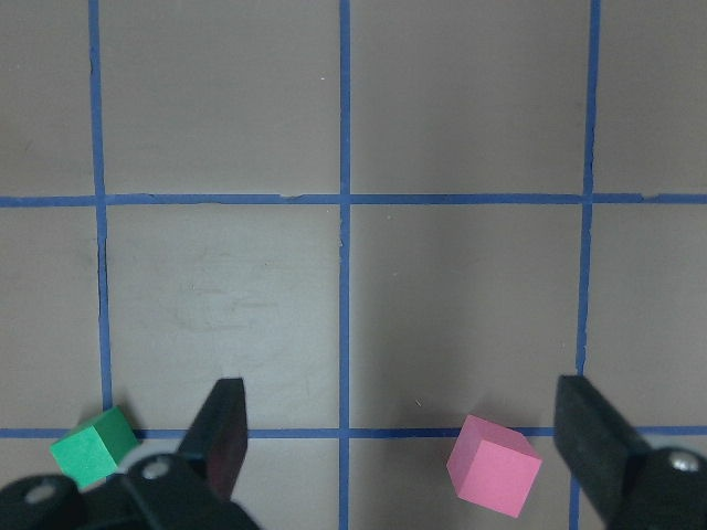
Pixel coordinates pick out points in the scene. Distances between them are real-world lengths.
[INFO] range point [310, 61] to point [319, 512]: 45 cm
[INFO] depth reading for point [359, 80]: 50 cm
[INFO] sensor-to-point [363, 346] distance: 52 cm
